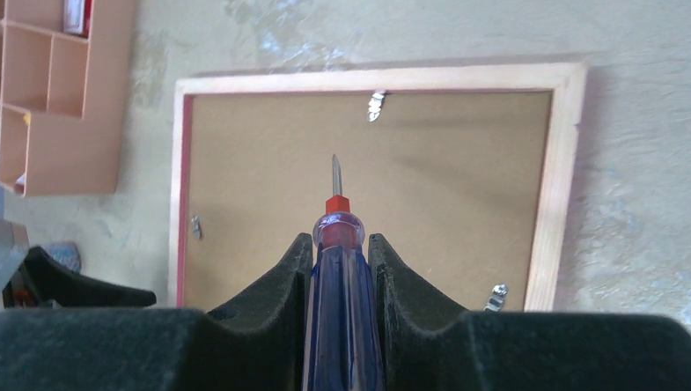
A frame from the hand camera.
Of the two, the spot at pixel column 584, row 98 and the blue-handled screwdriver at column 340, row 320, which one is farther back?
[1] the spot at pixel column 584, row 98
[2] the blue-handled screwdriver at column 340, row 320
[1] the spot at pixel column 584, row 98
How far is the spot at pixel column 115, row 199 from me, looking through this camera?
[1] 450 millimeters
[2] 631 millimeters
[1] 450 millimeters
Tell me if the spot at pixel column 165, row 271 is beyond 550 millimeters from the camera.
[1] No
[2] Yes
[1] No
